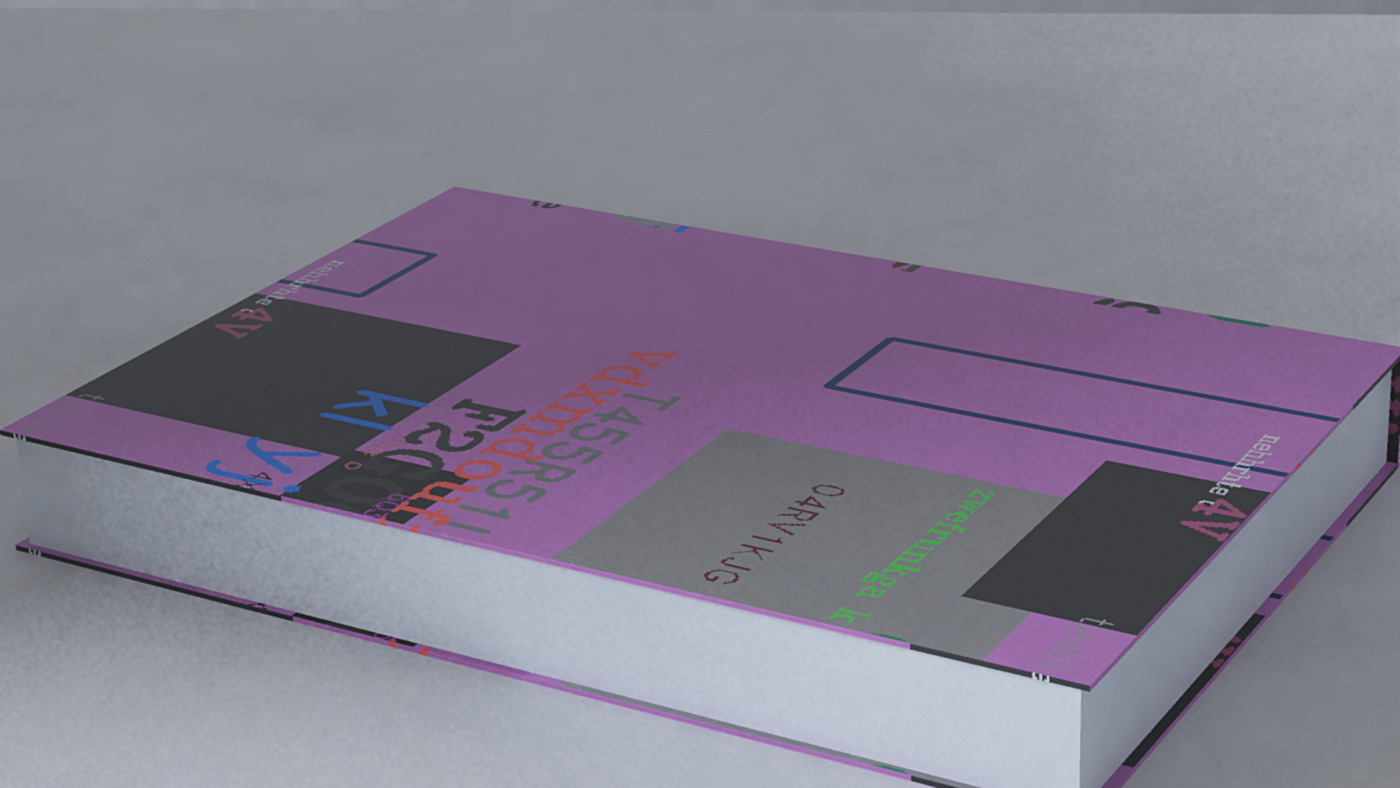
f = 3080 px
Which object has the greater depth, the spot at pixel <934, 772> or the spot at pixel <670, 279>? the spot at pixel <670, 279>
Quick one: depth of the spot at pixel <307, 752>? 46.4 cm
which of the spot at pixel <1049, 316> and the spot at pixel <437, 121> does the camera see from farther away the spot at pixel <437, 121>
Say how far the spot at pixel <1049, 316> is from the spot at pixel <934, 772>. 12.9 cm
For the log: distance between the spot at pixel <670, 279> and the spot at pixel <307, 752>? 14.6 cm
